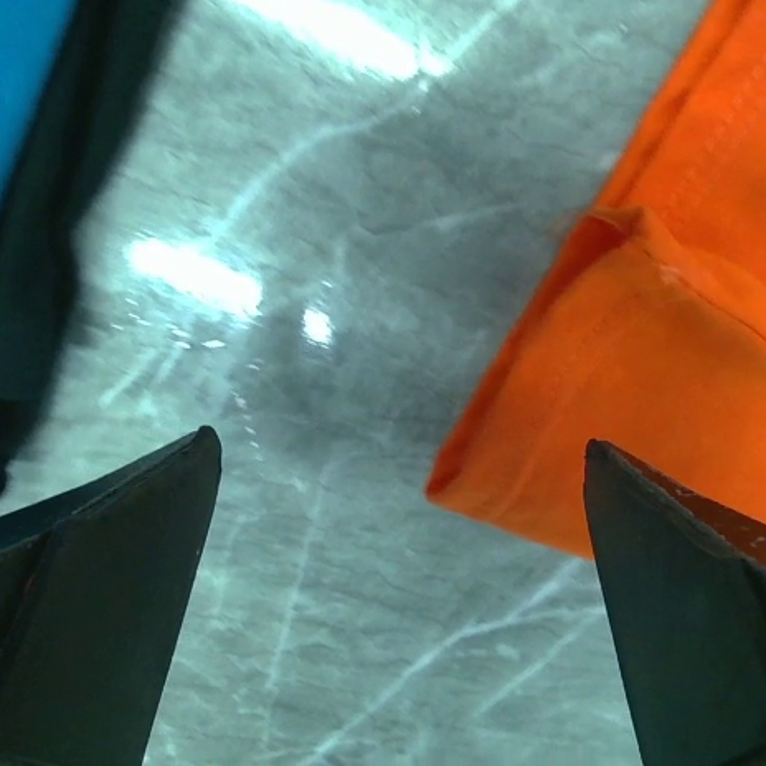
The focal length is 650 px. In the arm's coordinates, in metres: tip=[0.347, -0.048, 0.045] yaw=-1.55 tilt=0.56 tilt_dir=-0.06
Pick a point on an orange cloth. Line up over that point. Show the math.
Orange cloth: pixel (742, 321)
Spot straight below the gripper: (399, 397)
Gap right in the image ≈ 0.083 m
Gap up in the image ≈ 0.027 m
Image right, in the arm's axes = (cos(yaw), sin(yaw)) = (cos(-1.55), sin(-1.55)) = (0.021, -1.000)
Image up, in the arm's axes = (-sin(yaw), cos(yaw)) = (1.000, 0.021)
Move = gap right × image right + gap up × image up = 0.083 × (0.021, -1.000) + 0.027 × (1.000, 0.021) = (0.029, -0.082) m
Target = tip + move = (0.347, -0.048) + (0.029, -0.082) = (0.376, -0.130) m
Length of the move = √(0.029² + (-0.082)²) = 0.087 m
Lined up already (within 0.02 m)? 0.087 ≥ 0.02, so no
